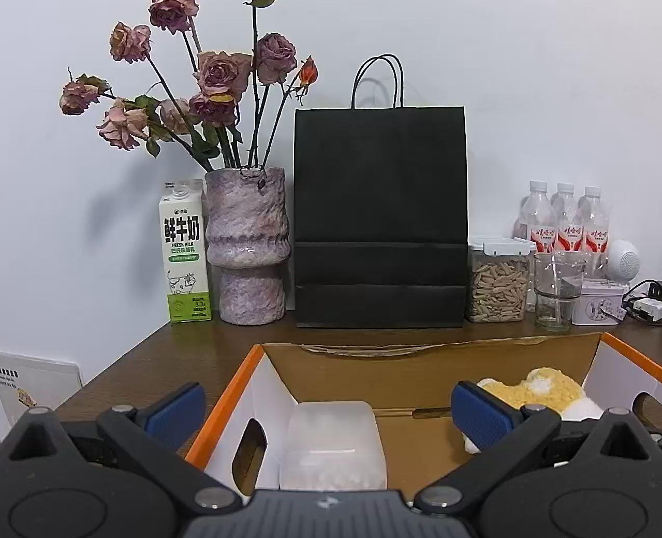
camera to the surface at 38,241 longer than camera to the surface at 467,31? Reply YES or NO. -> YES.
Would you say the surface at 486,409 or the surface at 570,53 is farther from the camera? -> surface at 570,53
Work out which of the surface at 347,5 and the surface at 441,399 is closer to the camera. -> surface at 441,399
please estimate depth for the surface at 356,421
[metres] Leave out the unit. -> 0.251
